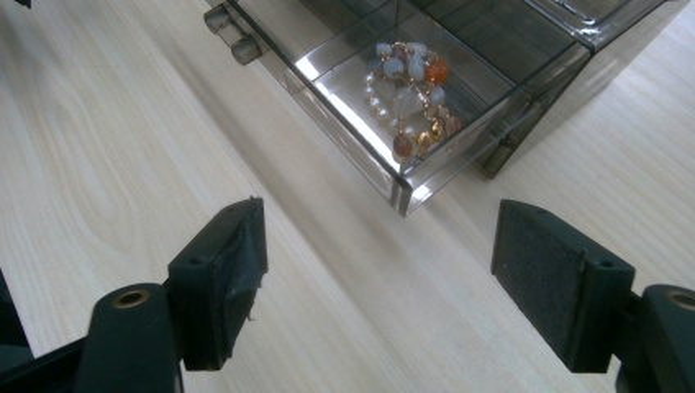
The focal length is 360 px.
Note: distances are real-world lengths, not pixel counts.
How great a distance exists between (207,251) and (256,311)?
13.2 cm

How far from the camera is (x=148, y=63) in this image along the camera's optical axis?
0.864 feet

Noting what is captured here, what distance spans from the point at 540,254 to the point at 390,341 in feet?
0.400

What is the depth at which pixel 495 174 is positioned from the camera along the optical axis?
218 mm

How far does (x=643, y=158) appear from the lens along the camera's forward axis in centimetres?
22.8

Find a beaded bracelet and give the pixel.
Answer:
(410, 99)

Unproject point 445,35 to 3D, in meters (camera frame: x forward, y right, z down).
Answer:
(0.178, 0.049, -0.081)

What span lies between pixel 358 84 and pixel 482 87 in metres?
0.057

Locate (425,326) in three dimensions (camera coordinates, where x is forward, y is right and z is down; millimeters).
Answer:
(188, 41, 69)

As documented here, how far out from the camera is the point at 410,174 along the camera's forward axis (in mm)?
119

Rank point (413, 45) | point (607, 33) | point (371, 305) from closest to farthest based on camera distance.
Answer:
1. point (607, 33)
2. point (413, 45)
3. point (371, 305)

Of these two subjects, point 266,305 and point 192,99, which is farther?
point 192,99

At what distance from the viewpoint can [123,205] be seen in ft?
0.709

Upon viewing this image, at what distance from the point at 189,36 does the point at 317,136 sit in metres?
0.138

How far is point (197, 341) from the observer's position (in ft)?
0.223

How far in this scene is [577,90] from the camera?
0.560 feet

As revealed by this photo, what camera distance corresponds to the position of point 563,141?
0.768ft

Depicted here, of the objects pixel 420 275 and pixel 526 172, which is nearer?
pixel 420 275

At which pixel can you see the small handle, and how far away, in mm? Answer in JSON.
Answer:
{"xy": [233, 38], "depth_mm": 165}
